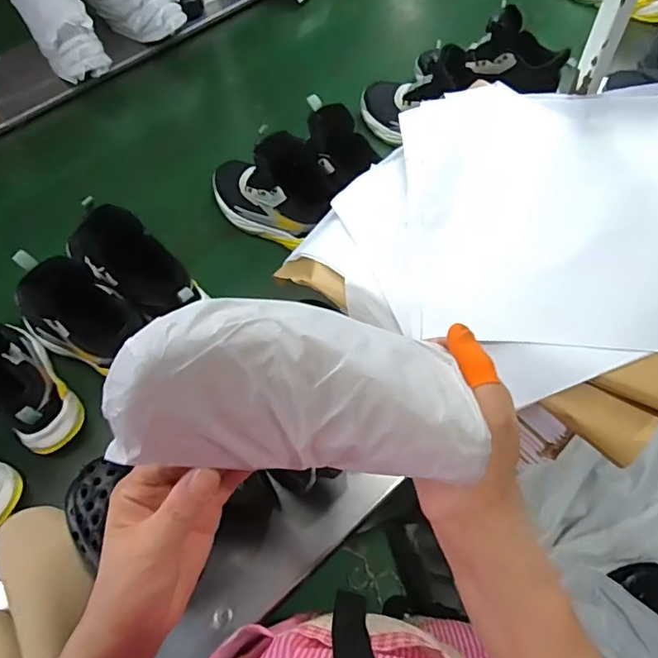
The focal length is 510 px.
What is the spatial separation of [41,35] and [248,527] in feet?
3.257

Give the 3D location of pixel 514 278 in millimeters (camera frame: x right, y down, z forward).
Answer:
(188, -51, 515)

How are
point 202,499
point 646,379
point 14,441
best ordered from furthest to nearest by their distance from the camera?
point 14,441
point 646,379
point 202,499

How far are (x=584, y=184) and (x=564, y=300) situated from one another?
0.508ft

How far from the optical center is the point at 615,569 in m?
0.878

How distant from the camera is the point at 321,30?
122.9 centimetres

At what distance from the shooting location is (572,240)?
0.532 metres

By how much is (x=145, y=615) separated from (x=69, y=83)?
107.9cm

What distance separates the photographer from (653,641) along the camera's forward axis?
29.96 inches

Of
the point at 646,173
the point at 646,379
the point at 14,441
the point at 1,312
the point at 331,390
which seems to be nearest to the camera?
the point at 331,390

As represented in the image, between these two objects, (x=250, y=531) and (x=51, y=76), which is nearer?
(x=250, y=531)

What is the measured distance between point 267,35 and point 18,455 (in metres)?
1.057

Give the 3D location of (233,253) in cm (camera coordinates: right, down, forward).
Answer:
(-16.9, -13.5, 90.3)

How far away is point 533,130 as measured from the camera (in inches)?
23.53

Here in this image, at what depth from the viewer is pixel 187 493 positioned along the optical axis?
28.5 centimetres

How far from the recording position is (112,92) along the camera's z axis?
41.10 inches

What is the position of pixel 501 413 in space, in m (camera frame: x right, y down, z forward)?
(0.097, 0.047, 0.289)

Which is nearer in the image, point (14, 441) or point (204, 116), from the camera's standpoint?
point (14, 441)

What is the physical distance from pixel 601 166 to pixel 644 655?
2.275 feet

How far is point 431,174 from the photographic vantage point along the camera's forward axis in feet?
1.847

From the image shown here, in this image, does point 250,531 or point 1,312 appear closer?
point 250,531

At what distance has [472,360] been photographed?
30.5cm

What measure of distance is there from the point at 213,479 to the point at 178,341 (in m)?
0.097
